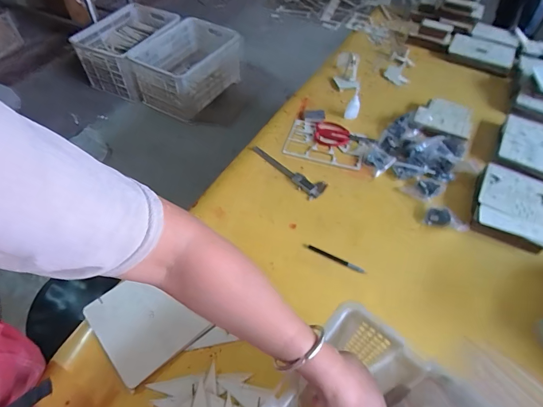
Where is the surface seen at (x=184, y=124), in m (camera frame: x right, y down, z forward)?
(-0.582, -0.523, 2.211)

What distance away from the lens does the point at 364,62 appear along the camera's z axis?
3.800ft

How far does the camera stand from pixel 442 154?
839 millimetres

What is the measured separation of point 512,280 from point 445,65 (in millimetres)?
820

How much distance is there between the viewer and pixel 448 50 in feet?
4.05

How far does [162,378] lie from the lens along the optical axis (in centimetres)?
55.6

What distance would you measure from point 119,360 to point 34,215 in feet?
1.50

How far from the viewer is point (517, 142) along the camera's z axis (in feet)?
2.87

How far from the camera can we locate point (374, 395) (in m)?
0.40

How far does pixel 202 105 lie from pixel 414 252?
166.5cm

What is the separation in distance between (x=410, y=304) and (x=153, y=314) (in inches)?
19.42

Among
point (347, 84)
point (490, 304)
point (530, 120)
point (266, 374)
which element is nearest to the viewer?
point (266, 374)

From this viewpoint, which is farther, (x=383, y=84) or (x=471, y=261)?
(x=383, y=84)

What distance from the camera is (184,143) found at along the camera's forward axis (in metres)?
2.29

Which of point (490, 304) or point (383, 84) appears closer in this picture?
point (490, 304)

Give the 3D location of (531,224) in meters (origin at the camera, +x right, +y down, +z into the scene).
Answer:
(0.563, 0.045, 0.720)

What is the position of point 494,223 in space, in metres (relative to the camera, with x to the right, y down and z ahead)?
(0.486, 0.043, 0.724)

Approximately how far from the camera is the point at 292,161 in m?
0.89

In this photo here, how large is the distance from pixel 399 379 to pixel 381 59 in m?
1.08

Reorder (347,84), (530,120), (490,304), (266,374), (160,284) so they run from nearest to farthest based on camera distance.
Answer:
(160,284) < (266,374) < (490,304) < (530,120) < (347,84)

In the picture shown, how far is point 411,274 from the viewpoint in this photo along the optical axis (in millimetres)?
681

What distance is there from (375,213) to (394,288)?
0.615ft

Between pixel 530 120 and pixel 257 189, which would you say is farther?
pixel 530 120
